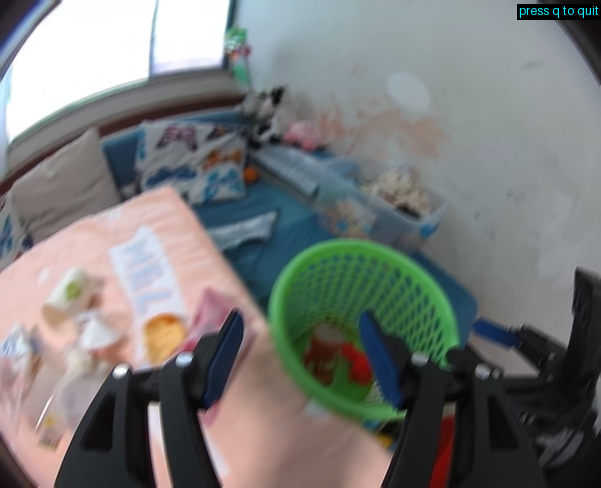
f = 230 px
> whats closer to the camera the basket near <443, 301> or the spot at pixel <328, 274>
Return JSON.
{"estimate": "basket near <443, 301>"}
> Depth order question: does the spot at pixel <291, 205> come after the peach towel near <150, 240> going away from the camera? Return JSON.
{"estimate": true}
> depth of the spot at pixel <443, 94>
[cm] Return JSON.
{"estimate_cm": 54.3}
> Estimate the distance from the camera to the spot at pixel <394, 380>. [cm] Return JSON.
{"estimate_cm": 6.8}
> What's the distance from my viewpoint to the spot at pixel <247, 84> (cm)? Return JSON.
{"estimate_cm": 122.7}
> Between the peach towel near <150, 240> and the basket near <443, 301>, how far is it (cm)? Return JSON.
{"estimate_cm": 48.8}
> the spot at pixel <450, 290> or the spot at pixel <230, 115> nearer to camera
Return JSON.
{"estimate": "spot at pixel <450, 290>"}
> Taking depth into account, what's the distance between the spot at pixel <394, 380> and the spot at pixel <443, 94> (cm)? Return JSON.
{"estimate_cm": 90.1}
